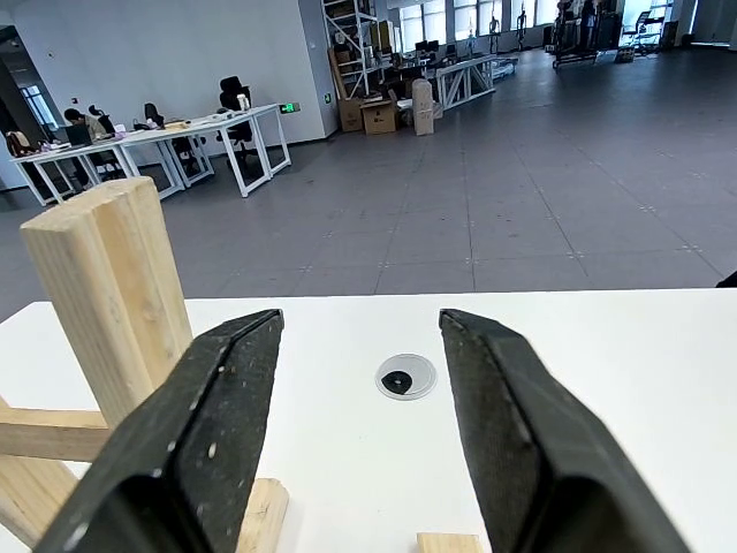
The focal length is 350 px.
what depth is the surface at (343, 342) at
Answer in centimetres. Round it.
39 centimetres

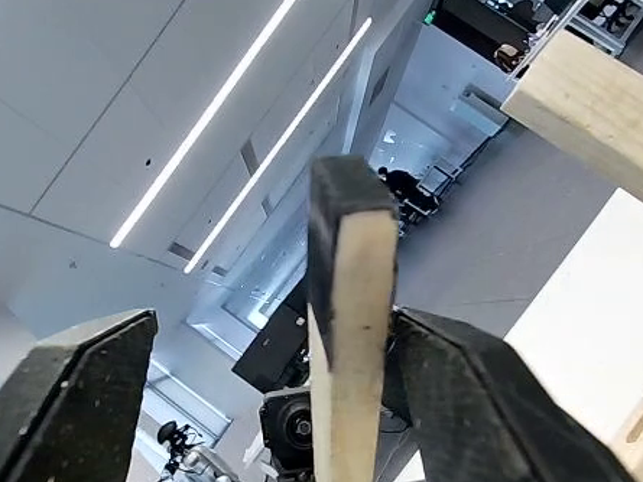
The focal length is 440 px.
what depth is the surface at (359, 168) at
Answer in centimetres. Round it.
9 centimetres

